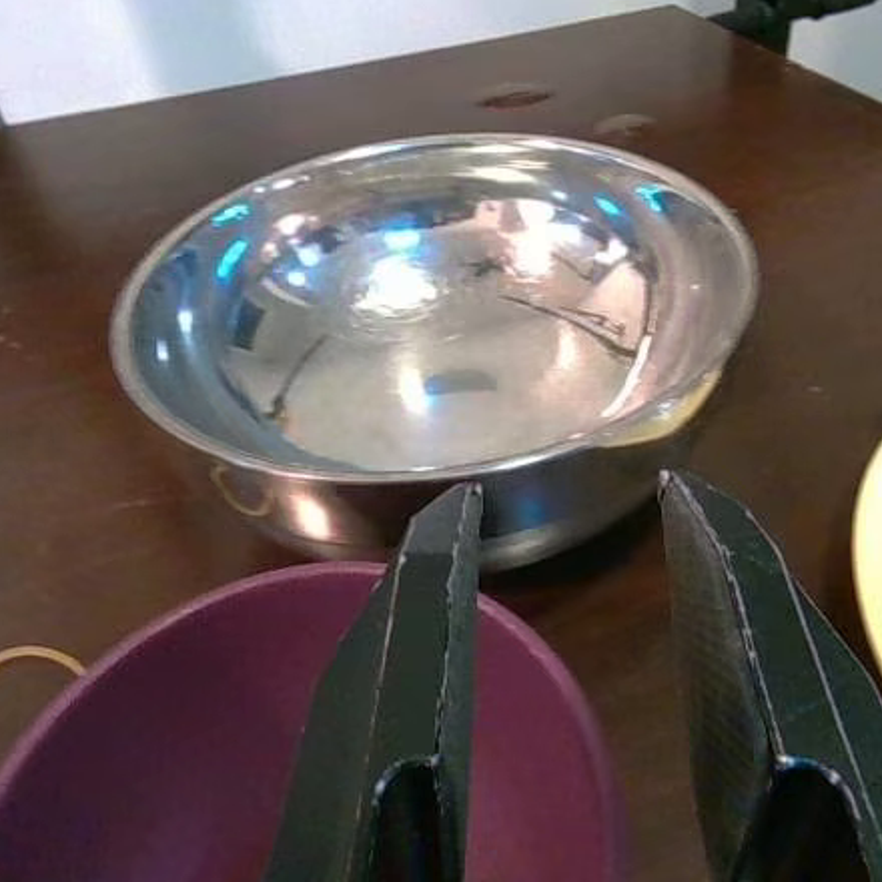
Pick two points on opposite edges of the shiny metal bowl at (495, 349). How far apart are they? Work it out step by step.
True size ≈ 17.0 cm
Endpoints: (113, 327), (721, 363)
Size in the image = √((721 − 113)² + (363 − 327)²) = 609 px
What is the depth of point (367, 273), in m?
0.299
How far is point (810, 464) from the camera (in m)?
0.260
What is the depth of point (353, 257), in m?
0.298
